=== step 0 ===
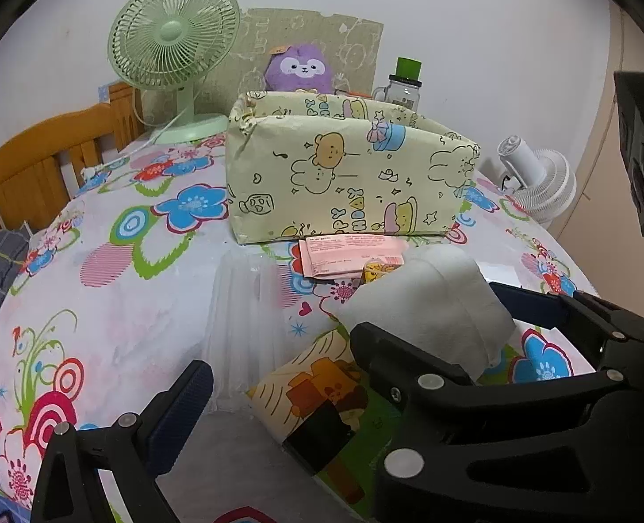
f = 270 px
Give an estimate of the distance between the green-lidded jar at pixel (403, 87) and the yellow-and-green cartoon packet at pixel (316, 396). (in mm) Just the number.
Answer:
591
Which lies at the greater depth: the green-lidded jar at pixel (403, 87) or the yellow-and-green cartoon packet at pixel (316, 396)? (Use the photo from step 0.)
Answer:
green-lidded jar
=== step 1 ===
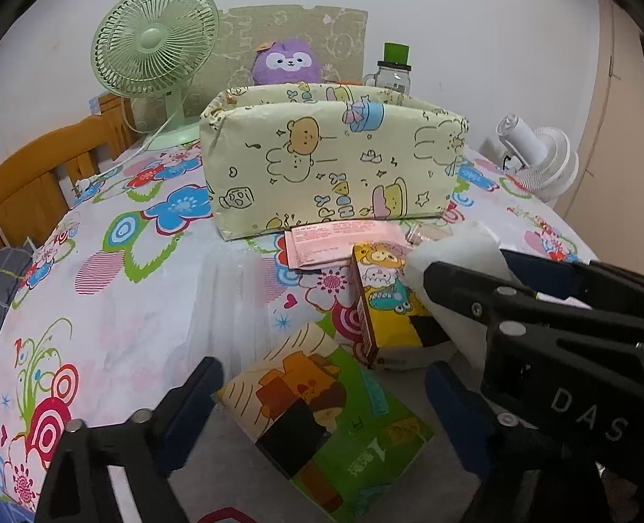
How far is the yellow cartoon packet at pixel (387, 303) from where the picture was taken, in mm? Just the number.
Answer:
130
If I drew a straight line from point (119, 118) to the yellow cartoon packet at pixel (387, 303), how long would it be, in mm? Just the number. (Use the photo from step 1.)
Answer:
679
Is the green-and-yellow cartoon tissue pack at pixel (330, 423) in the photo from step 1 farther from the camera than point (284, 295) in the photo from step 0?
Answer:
no
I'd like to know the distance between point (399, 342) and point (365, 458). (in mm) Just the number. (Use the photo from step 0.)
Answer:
46
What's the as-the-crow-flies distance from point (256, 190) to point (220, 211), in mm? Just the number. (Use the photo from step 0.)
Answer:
88
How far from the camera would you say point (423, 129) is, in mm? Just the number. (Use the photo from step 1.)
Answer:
168
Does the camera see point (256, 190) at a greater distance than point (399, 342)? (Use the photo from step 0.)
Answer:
yes
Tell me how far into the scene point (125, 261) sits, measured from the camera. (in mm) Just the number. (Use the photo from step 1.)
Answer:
184
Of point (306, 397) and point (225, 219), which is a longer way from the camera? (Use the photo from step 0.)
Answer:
point (225, 219)
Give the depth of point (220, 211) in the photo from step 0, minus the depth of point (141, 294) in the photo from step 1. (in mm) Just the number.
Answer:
81
